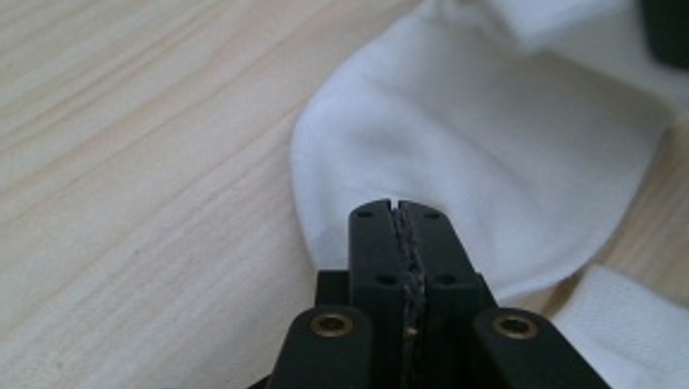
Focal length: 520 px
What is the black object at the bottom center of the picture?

It is a gripper with two black jaws.

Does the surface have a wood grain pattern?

Yes, it has a visible wood grain pattern.

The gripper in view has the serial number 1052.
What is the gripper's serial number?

1052

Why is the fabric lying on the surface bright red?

The fabric isn't red; it is white.

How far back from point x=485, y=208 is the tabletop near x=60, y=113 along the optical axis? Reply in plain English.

The depth of the tabletop near x=60, y=113 exceeds that of point x=485, y=208 by 25 mm.

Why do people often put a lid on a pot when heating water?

A lid traps heat and steam, so the water boils faster.

